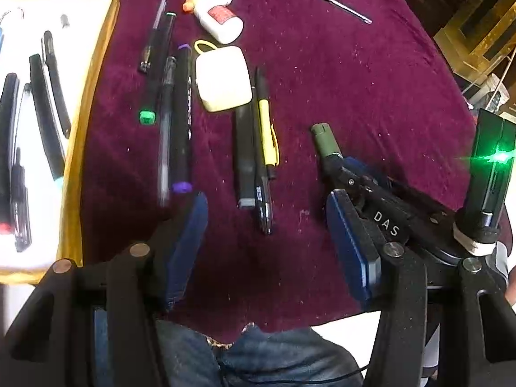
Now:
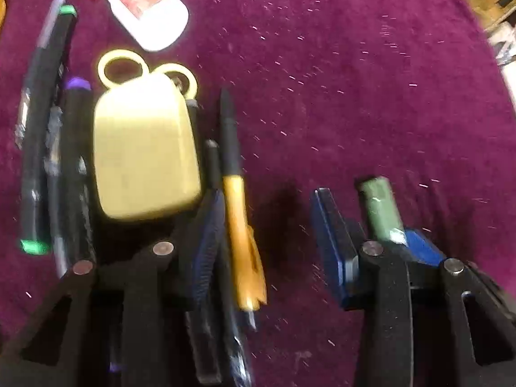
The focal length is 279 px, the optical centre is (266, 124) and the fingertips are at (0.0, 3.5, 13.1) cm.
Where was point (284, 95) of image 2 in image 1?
[291, 74]
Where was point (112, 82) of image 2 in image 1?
[201, 51]
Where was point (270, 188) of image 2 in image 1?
[282, 116]
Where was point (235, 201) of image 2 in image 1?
[265, 112]
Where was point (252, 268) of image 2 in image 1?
[272, 145]
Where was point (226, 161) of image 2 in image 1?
[261, 94]
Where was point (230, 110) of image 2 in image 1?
[262, 74]
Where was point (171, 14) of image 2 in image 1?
[236, 25]
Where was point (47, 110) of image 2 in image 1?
[165, 57]
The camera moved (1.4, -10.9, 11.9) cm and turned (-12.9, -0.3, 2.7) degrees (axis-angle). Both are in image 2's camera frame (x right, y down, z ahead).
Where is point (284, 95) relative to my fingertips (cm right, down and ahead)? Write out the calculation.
Same point in image 1: (291, 74)
Lens distortion: small
With the camera's turn undone = (291, 74) rotated by (12.9, 0.3, -2.7) degrees = (290, 4)
Shift in y = 4 − 95 = -91 px
Pixels from centre = 4 − 124 = -120 px
Depth = (focal length × move down − pixels from centre × move ahead) ÷ shift = (279 × (-10.9) − (-120) × 11.9) ÷ (-91) = (-3041.1 − (-1428)) ÷ (-91) = -1613.1 ÷ (-91) = 17.7 cm
Right of the camera = (x − centre x) × depth ÷ focal length = (284 − 266) × 17.7 ÷ 279 = 1.1 cm
Down from the camera = (y − centre y) × depth ÷ focal length = (95 − 124) × 17.7 ÷ 279 = -1.8 cm
From the fingertips = (right, down, depth) − fingertips = (1.1, -1.8, 17.7) − (0.0, 3.5, 13.1) = (1.1, -5.3, 4.6) cm
Between the fingers? no
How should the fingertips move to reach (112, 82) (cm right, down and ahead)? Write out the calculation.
Same point in image 1: (201, 51)
Lens distortion: large, but it mostly cancels out here
With the camera's turn undone = (201, 51) rotated by (12.9, 0.3, -2.7) degrees = (192, -18)
Shift in y = -18 − 82 = -100 px
Pixels from centre = -18 − 124 = -142 px
Depth = (focal length × move down − pixels from centre × move ahead) ÷ shift = (279 × (-10.9) − (-142) × 11.9) ÷ (-100) = (-3041.1 − (-1689.8)) ÷ (-100) = -1351.3 ÷ (-100) = 13.5 cm
Right of the camera ≈ -8.5 cm
Down from the camera ≈ -2.3 cm
From the fingertips = (right, down, depth) − fingertips = (-8.5, -2.3, 13.5) − (0.0, 3.5, 13.1) = (-8.5, -5.8, 0.4) cm
Between the fingers? no
